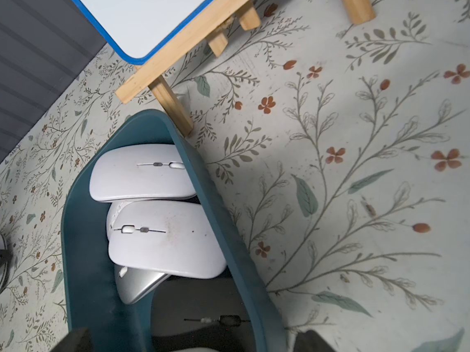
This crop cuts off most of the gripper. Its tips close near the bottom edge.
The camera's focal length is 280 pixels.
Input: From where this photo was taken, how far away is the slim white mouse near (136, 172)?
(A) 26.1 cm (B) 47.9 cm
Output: A
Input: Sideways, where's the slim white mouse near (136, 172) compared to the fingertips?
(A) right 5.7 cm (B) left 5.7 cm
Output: B
